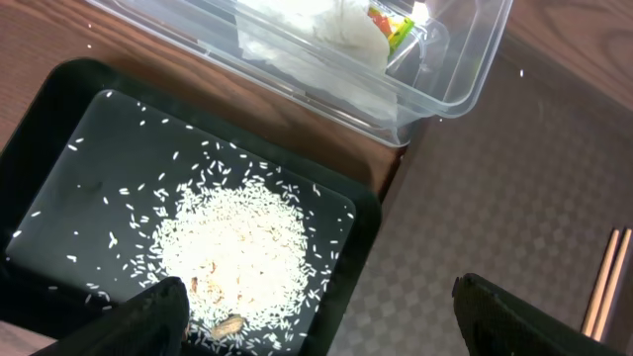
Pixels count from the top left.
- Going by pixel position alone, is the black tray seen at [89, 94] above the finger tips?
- Yes.
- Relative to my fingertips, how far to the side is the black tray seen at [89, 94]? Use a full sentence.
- Relative to the jaws, the side-to-side position of the black tray is 7.5 inches left.
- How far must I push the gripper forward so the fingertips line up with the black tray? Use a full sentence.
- Looking down the gripper's axis, the fingertips are behind the black tray by 7.8 inches.
